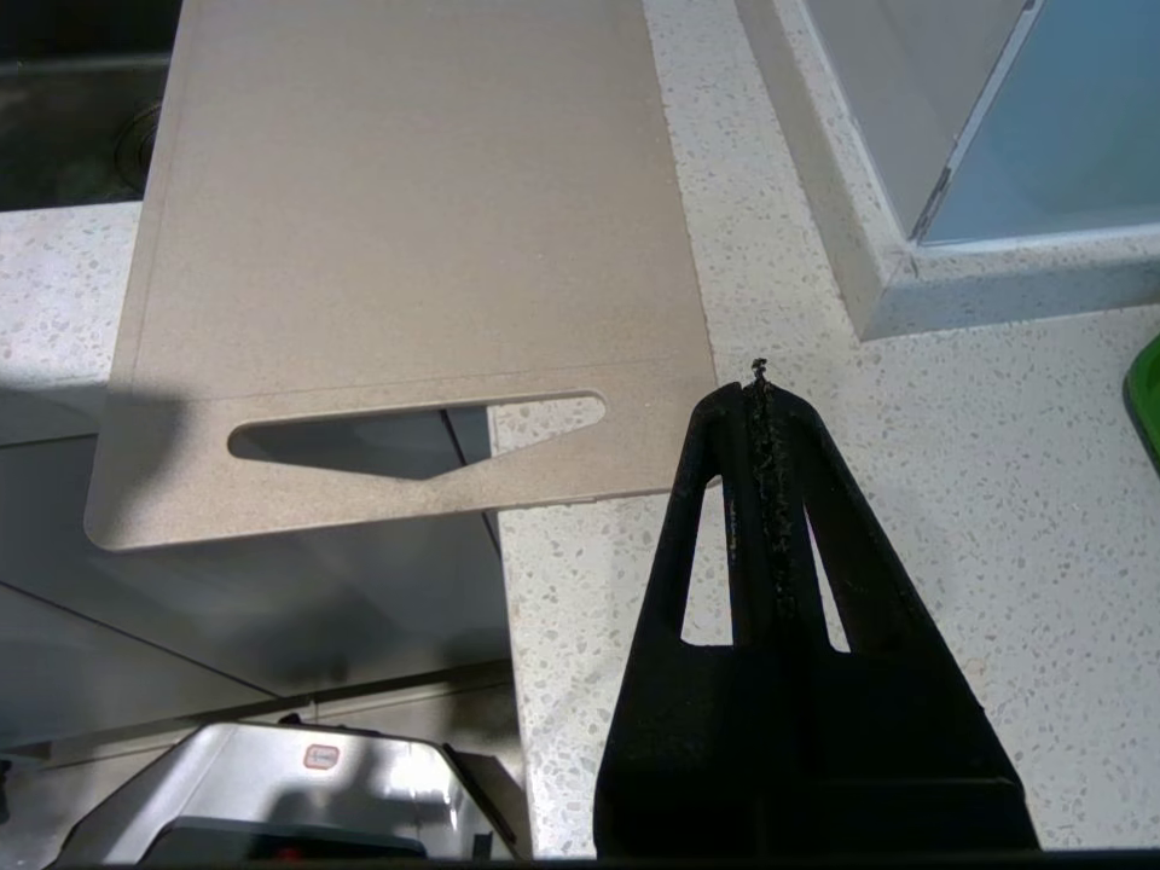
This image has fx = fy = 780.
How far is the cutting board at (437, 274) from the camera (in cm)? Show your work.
Real size ≈ 25.3 cm
Opposite edges: (132, 274), (694, 274)
Apparent size = 694 - 132 = 562 px
Depth = focal length × real size / apparent size = 780 × 25.3 / 562 = 35.1 cm
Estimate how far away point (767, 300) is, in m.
0.368
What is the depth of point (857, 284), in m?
0.353
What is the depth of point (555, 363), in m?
0.341
